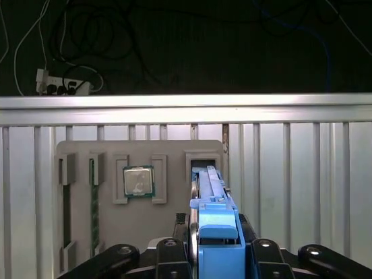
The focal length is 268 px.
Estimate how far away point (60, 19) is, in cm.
114.9
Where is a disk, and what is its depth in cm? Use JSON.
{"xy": [214, 214], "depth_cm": 12.8}
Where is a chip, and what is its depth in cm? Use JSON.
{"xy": [139, 181], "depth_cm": 31.6}
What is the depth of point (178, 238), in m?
0.123
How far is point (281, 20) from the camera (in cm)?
118.6
